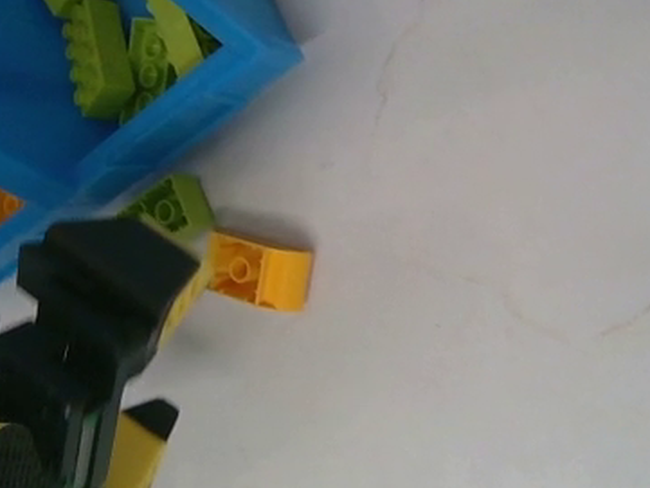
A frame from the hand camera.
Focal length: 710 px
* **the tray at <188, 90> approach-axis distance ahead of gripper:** 0.253 metres
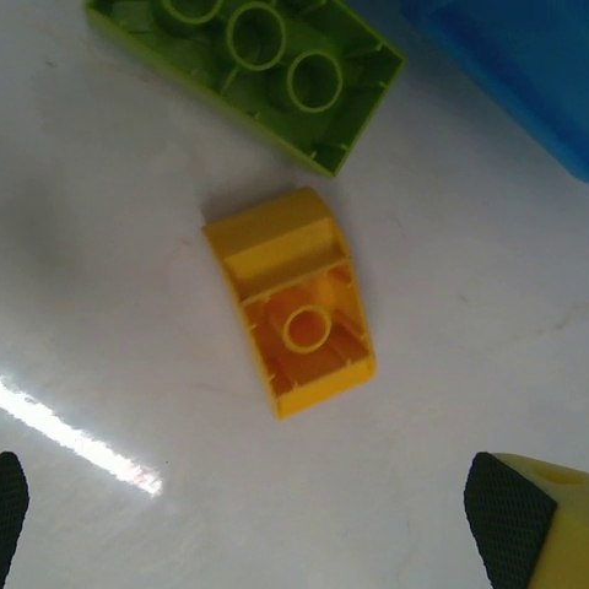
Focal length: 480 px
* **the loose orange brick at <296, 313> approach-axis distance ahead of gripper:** 0.042 metres
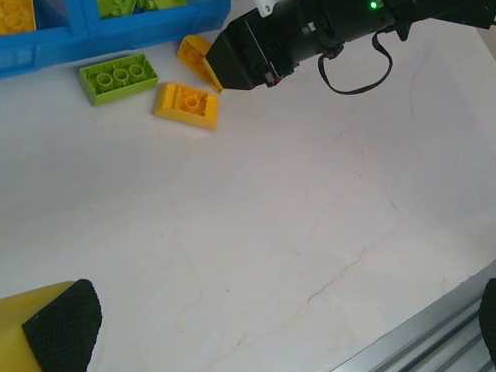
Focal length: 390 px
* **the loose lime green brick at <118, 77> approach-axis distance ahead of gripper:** 0.298 metres
